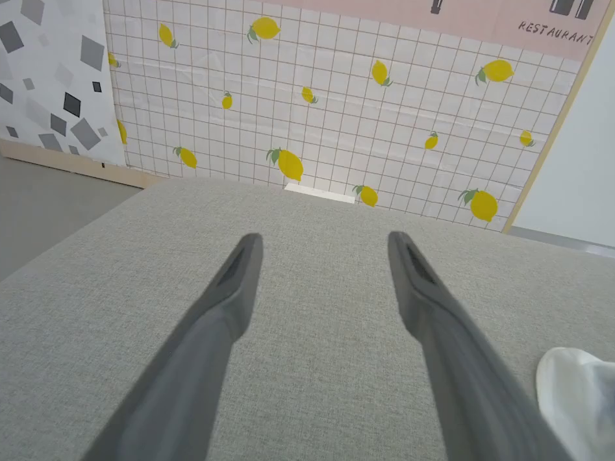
Query: Guess how far the lemon-patterned wall panel at pixel (319,96) is from the lens. In millimetres, please.
Result: Roughly 858 millimetres from the viewpoint.
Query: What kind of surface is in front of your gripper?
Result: A plain grey, finely textured surface
Query: which one closer to camera, the point at pixel (612,400) or the spot at pixel (464,263)?
Result: The point at pixel (612,400), by the look of it.
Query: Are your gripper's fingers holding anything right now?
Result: No, there is nothing between my fingers.
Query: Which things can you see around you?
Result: Gripper fingers, a grey surface, printed panels, a white object
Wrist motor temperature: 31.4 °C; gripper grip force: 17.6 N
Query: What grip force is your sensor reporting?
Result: My gripper's force reading is 17.6 N.
Query: How far is the spot at pixel (552,361) from me, looking through this camera? In millimetres, please.
Result: Looks like 243 millimetres.
